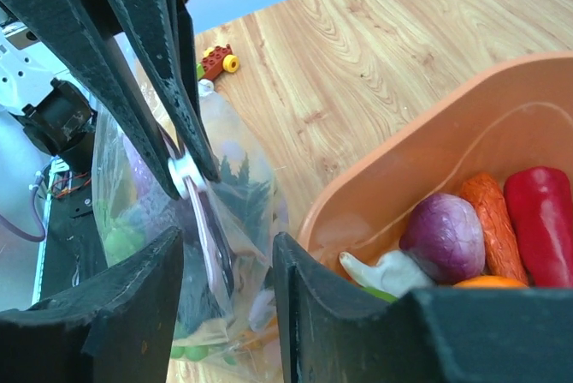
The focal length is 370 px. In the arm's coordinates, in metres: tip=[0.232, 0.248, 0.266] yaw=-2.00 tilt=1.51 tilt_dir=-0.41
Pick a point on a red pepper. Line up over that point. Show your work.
Red pepper: at (539, 199)
Spot straight below the gripper: (227, 236)
Offset right in the image ≈ 0.217 m
Offset up in the image ≈ 0.102 m
Image right, in the arm's axes = (cos(yaw), sin(yaw)) = (cos(-2.00), sin(-2.00)) = (-0.416, -0.909)
Image up, in the arm's axes = (-sin(yaw), cos(yaw)) = (0.909, -0.416)
Move = offset right × image right + offset up × image up = 0.217 × (-0.416, -0.909) + 0.102 × (0.909, -0.416) = (0.002, -0.240) m
New position = tip + move = (0.232, 0.248) + (0.002, -0.240) = (0.234, 0.008) m
Distance to move = √(0.002² + (-0.240)²) = 0.240 m
Lined up before the move (within 0.02 m)? 0.240 ≥ 0.02, so no
